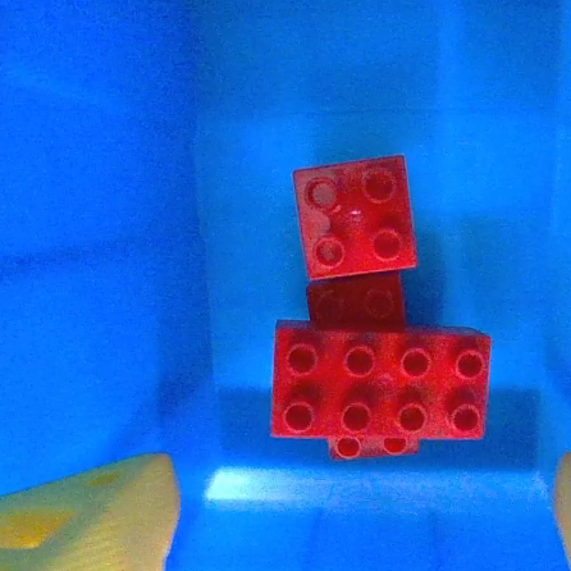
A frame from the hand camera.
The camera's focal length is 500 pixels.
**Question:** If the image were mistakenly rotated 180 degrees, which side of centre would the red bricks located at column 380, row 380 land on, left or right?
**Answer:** left

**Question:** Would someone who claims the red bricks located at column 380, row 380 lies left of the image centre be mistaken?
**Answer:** yes

